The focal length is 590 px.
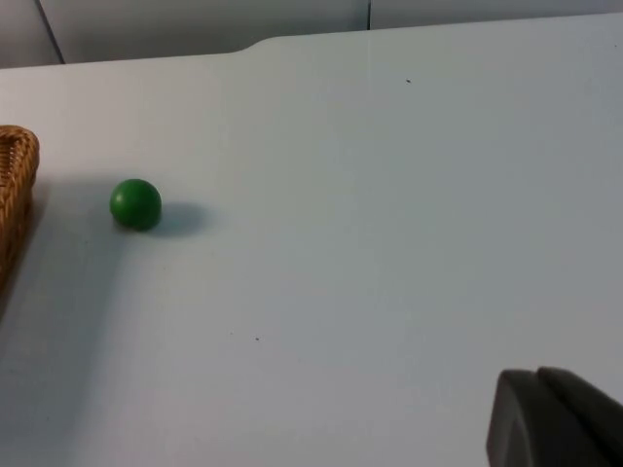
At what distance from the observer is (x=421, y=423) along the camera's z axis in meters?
0.39

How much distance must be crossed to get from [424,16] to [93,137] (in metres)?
0.44

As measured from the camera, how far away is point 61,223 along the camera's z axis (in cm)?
53.8

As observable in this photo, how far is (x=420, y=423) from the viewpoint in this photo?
0.39 metres

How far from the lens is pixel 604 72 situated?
2.137 feet

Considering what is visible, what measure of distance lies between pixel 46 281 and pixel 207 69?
0.33 metres

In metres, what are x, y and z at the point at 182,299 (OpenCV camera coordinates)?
(-0.102, 0.039, 0.472)

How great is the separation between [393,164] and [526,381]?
1.545ft

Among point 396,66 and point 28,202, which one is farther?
point 396,66

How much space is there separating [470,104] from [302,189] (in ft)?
0.70

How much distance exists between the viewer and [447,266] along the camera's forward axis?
0.48 metres

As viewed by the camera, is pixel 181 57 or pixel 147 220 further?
pixel 181 57

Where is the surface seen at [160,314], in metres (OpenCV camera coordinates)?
(-0.117, 0.050, 0.463)

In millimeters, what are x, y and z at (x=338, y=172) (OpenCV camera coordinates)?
(26, -74, 564)

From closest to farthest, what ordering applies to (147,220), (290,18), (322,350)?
(322,350) < (147,220) < (290,18)

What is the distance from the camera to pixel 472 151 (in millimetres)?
575

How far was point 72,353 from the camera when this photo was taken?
0.45 m

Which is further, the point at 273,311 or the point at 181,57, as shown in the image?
the point at 181,57

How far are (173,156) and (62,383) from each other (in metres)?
0.26

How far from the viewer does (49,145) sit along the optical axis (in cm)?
61.6

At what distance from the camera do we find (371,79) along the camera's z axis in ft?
2.19

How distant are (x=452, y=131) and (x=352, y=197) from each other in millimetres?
138

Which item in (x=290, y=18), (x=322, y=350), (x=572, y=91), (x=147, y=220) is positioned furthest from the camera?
(x=290, y=18)
